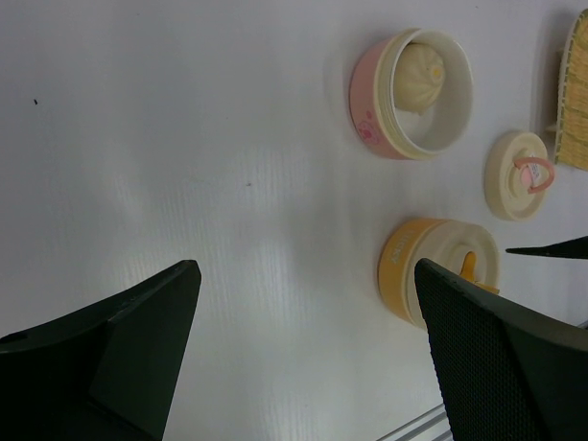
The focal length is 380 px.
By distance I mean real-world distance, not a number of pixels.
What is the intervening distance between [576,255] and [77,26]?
38.1cm

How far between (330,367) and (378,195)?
7.05 inches

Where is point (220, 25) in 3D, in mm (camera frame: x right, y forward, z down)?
(-56, 283, -148)

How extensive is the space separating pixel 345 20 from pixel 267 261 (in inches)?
8.95

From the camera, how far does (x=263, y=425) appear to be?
34.0 centimetres

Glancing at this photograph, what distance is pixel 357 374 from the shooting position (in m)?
0.39

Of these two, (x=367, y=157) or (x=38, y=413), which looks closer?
(x=38, y=413)

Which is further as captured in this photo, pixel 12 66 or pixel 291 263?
pixel 291 263

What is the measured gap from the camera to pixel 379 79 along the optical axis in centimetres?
30.9

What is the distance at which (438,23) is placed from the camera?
1.290ft

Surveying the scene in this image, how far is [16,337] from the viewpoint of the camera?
77mm

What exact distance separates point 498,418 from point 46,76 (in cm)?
28.5

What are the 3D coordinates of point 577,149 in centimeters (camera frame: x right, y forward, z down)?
(40.7, 52.4, -10.3)

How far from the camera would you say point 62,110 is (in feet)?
0.79

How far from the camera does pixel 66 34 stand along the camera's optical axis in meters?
0.24

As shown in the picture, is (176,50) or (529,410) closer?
(529,410)

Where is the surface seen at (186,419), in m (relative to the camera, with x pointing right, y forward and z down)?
(-0.087, 0.303, 0.162)

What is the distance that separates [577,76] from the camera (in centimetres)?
51.1

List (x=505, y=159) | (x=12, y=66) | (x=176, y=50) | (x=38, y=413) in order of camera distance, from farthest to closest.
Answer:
(x=505, y=159)
(x=176, y=50)
(x=12, y=66)
(x=38, y=413)

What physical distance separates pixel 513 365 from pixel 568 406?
0.64 inches

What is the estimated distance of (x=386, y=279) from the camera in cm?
36.7

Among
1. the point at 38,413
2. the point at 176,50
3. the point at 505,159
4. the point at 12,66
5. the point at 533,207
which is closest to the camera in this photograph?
the point at 38,413

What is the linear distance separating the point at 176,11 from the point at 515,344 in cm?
29.0
